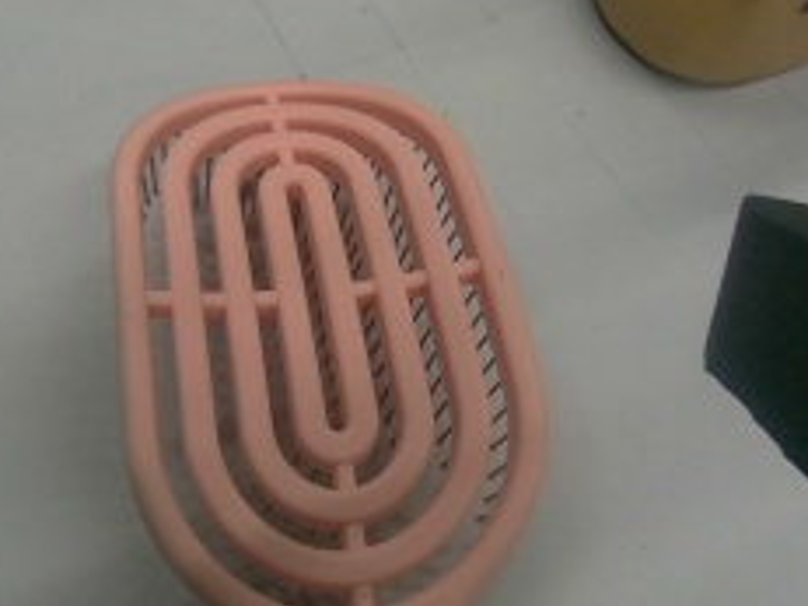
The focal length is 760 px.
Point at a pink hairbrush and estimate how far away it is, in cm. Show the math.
Pixel: (337, 397)
Edges: (123, 399), (535, 375)
Span in pixels = sqrt((535 - 123)^2 + (399 - 375)^2) = 413 px
Real span ≈ 7.3 cm
Distance = focal length * real span / span in pixels = 760 * 7.3 / 413 = 13.4 cm
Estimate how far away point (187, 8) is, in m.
0.22
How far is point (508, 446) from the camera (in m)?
0.14
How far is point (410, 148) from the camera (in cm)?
15.9
